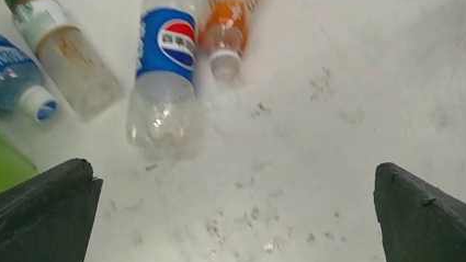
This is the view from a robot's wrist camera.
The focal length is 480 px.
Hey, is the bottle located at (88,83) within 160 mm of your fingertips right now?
No.
